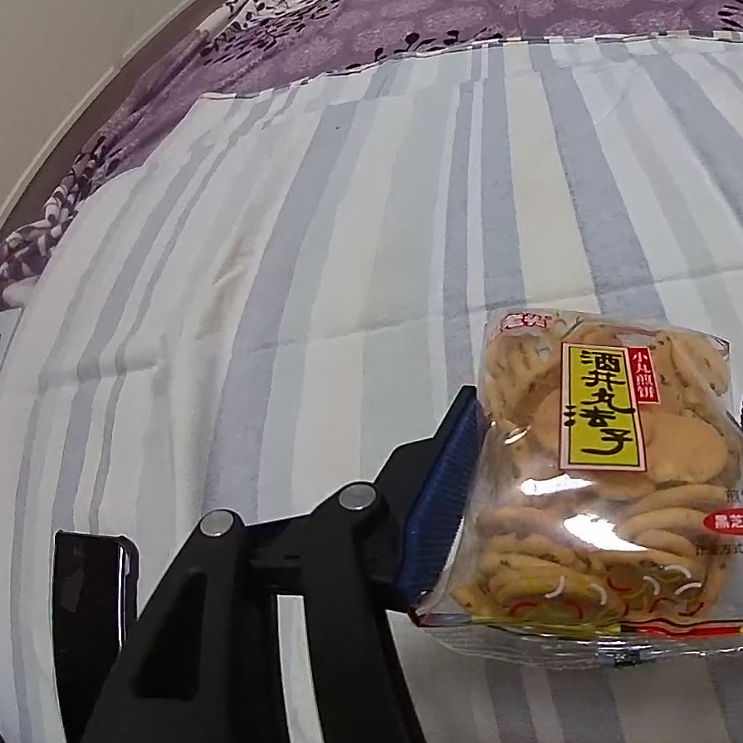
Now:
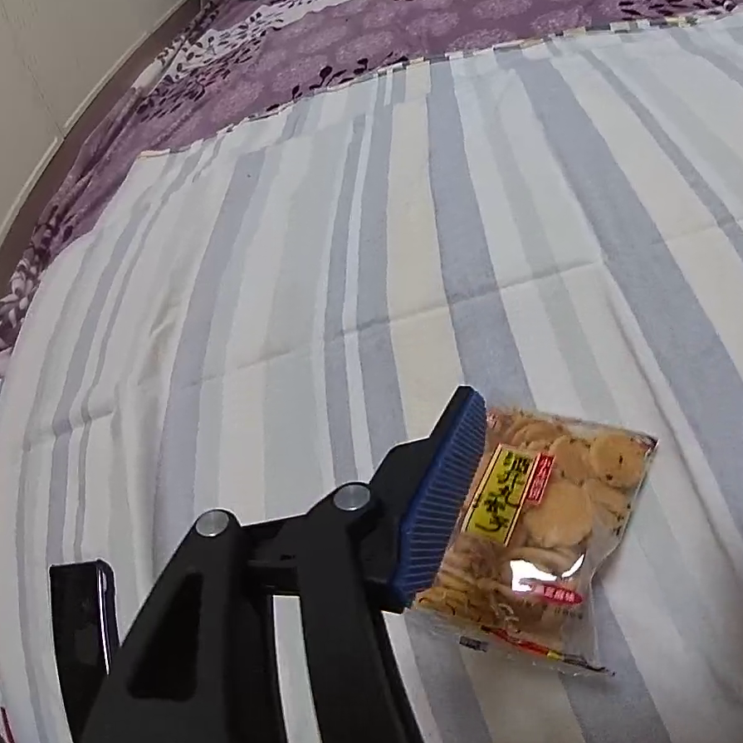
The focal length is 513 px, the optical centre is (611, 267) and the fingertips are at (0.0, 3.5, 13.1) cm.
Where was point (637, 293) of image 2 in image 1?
out of view
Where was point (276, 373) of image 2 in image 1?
[379, 347]
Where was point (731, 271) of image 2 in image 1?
out of view
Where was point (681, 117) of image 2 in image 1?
out of view
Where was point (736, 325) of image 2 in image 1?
out of view
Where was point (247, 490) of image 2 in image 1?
[335, 466]
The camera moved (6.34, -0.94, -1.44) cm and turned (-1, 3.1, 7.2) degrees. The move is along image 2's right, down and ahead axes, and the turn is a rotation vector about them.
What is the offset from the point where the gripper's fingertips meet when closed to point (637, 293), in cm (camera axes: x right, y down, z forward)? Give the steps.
Match in image 1: out of view, so can't triangulate
Estimated depth ≈ 24.6 cm
Right of the camera = (x − centre x) × depth ÷ focal length = (637 − 611) × 24.6 ÷ 513 = 1.2 cm
Down from the camera = (y − centre y) × depth ÷ focal length = (293 − 267) × 24.6 ÷ 513 = 1.2 cm
Offset = (right, down, depth) − fingertips = (1.2, 1.2, 24.6) − (0.0, 3.5, 13.1) = (1.2, -2.3, 11.5) cm
Between the fingers? no
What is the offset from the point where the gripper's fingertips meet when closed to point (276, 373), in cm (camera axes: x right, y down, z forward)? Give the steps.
Match in image 1: (379, 347)
Lens distortion: too large to triangulate
Estimated depth ≈ 22.1 cm
Right of the camera ≈ -17.4 cm
Down from the camera ≈ 5.5 cm
Offset = (right, down, depth) − fingertips = (-17.4, 5.5, 22.1) − (0.0, 3.5, 13.1) = (-17.4, 2.0, 9.0) cm
Between the fingers? no
